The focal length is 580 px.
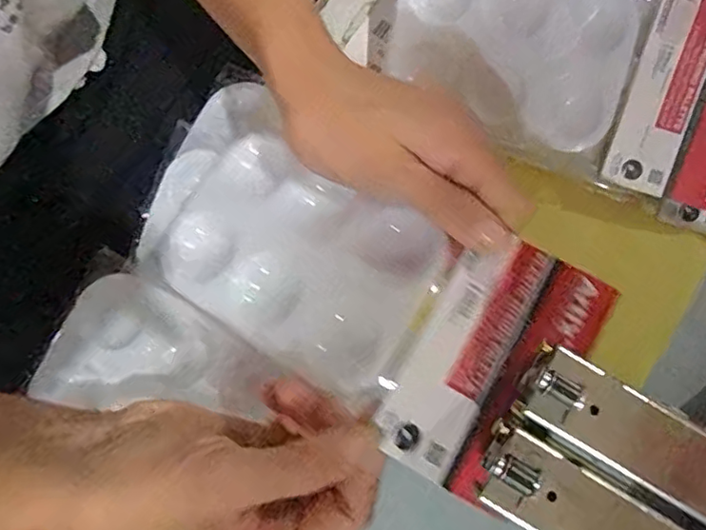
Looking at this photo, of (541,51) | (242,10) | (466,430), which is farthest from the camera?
(541,51)

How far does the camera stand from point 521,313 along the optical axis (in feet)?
0.75

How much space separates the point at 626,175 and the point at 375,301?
14.9cm

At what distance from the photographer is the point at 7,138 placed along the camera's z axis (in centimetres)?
31.6

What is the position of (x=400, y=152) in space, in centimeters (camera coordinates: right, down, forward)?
(1.9, -4.3, 21.7)

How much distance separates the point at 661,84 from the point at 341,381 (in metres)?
0.21

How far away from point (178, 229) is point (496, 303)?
151 mm

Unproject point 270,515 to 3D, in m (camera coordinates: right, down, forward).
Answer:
(-0.028, 0.092, 0.235)

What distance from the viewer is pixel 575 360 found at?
0.605 feet

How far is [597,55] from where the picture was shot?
26.9cm

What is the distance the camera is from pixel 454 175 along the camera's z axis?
0.23 m

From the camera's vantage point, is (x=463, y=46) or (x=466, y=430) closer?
(x=466, y=430)

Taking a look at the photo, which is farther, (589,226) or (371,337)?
(589,226)

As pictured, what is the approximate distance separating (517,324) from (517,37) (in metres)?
0.15

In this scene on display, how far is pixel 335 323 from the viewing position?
0.25 metres

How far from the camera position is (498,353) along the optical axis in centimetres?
22.9

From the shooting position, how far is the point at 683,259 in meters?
0.29

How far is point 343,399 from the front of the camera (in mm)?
240

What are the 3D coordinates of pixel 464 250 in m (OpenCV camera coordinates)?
(0.047, -0.006, 0.236)

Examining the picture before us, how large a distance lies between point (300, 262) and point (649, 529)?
0.17 meters

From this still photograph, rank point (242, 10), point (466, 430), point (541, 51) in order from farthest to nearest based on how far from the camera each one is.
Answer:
point (541, 51), point (242, 10), point (466, 430)

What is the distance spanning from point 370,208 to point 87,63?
0.23 metres
